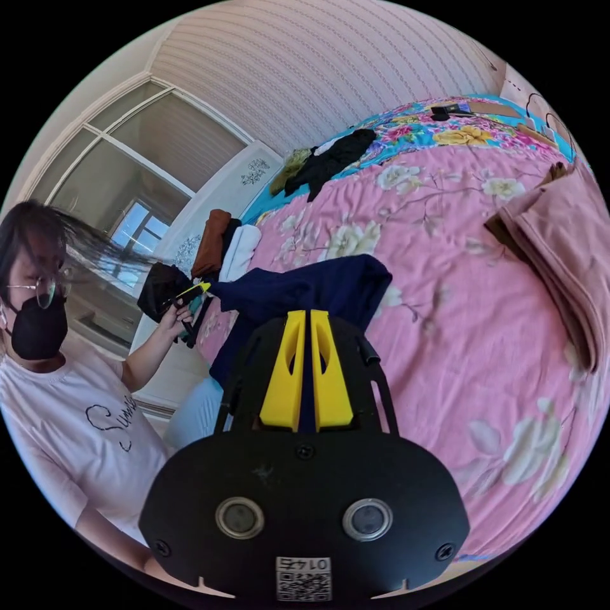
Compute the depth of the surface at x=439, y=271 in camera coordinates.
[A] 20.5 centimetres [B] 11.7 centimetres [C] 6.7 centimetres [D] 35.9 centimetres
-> A
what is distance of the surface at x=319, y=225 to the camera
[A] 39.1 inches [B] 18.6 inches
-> B
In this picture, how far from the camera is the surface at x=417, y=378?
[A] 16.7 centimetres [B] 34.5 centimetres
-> A
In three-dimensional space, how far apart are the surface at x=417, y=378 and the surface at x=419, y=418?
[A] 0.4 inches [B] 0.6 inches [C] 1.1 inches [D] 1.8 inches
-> D
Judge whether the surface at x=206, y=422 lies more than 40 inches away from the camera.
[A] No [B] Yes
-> A
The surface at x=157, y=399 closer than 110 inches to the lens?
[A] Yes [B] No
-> A
